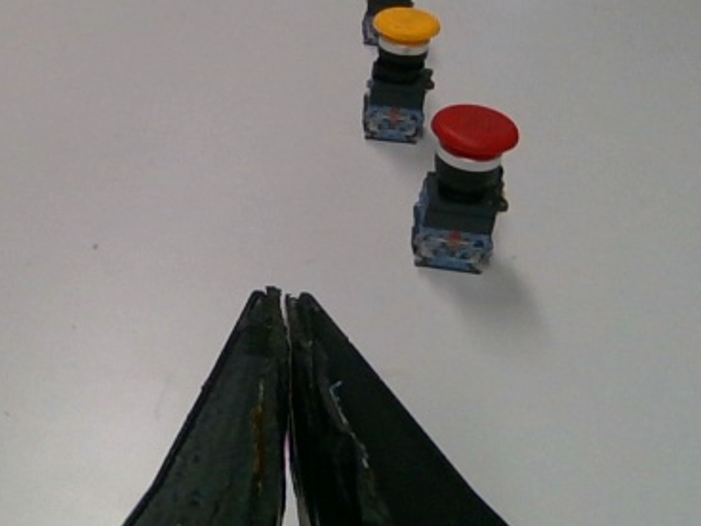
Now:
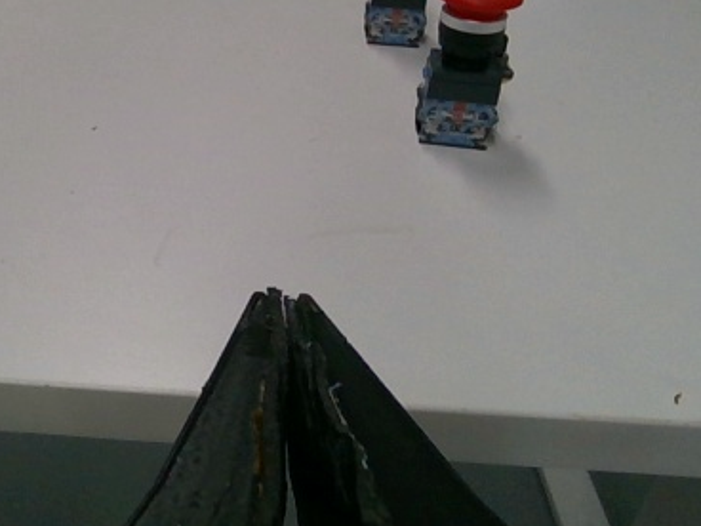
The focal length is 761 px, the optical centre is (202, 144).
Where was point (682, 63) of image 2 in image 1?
[678, 161]
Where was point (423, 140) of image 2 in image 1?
[419, 262]
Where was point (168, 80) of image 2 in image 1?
[167, 185]
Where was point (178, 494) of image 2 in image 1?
on the gripper
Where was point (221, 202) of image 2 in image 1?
[219, 340]
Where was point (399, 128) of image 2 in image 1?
[395, 247]
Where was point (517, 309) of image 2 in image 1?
[508, 471]
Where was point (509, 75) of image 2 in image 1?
[504, 207]
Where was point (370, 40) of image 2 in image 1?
[368, 135]
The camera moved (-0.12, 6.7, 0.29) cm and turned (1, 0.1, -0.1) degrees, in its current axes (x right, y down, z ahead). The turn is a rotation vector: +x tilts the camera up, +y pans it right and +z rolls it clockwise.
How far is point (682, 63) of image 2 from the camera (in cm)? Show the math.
Match in image 1: (678, 161)
Lens distortion: small
Without the rotation = (678, 161) rotated by (-1, -0.1, 0.1) degrees = (676, 175)
Shift in y = 175 − 63 = 112 px
Pixels from centre = 175 − 144 = 31 px
Depth = (focal length × move down − pixels from centre × move ahead) ÷ shift = (761 × 6.7 − 31 × 0.29) ÷ 112 = (5098.7 − 8.99) ÷ 112 = 5089.71 ÷ 112 = 45.4 cm
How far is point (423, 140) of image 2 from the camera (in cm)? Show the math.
Match in image 1: (419, 262)
Lens distortion: small
Without the rotation = (419, 262) rotated by (-1, -0.1, 0.1) degrees = (418, 276)
Shift in y = 276 − 140 = 136 px
Pixels from centre = 276 − 144 = 132 px
Depth = (focal length × move down − pixels from centre × move ahead) ÷ shift = (761 × 6.7 − 132 × 0.29) ÷ 136 = (5098.7 − 38.28) ÷ 136 = 5060.42 ÷ 136 = 37.2 cm
